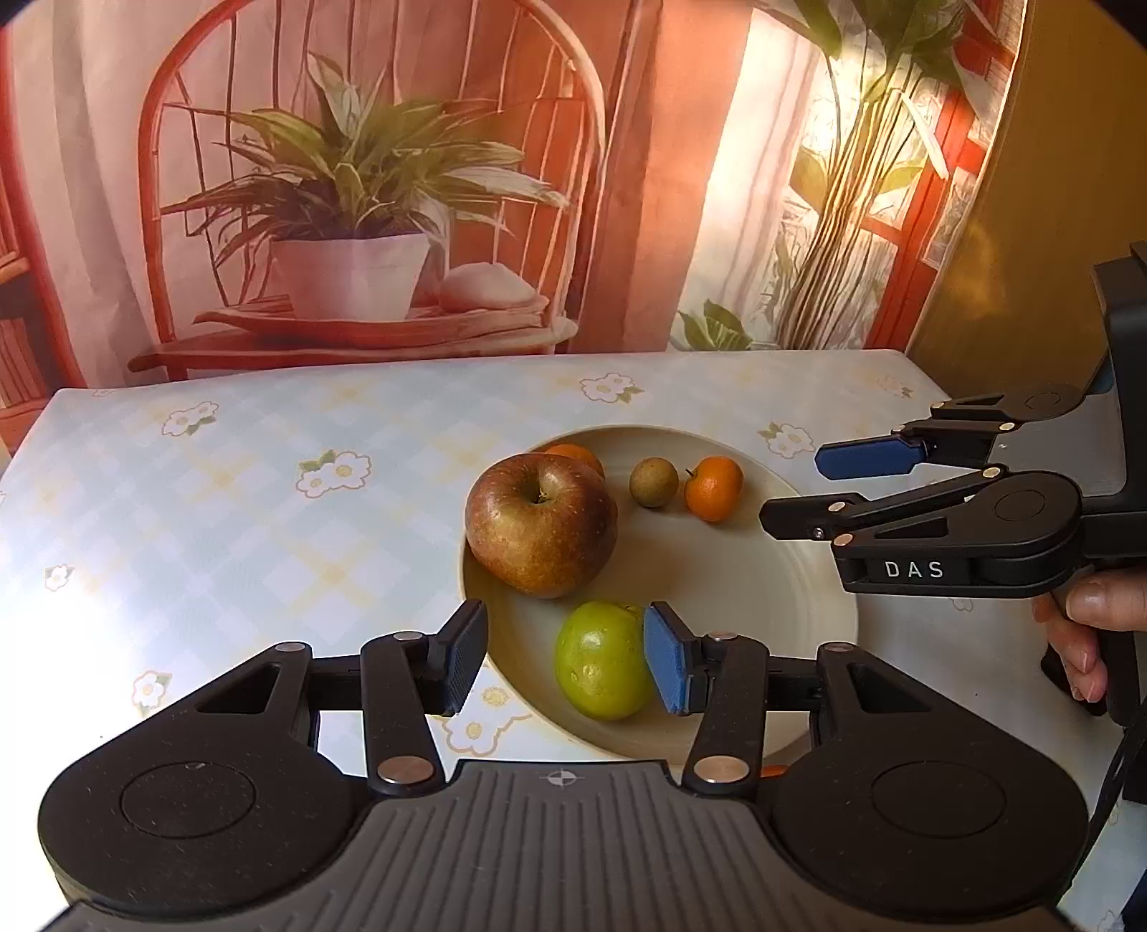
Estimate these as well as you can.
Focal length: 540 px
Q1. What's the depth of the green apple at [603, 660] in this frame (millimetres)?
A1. It's roughly 188 millimetres from the lens.

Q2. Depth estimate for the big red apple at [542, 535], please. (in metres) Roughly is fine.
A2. Roughly 0.21 metres.

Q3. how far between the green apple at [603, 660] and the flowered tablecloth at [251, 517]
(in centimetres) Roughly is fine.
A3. Close to 21 centimetres.

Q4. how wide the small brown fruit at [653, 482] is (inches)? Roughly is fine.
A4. My estimate is 1 inch.

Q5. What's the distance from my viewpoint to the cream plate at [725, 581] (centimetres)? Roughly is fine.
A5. The depth is 27 centimetres.

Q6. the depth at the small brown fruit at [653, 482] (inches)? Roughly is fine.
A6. The depth is 11 inches.

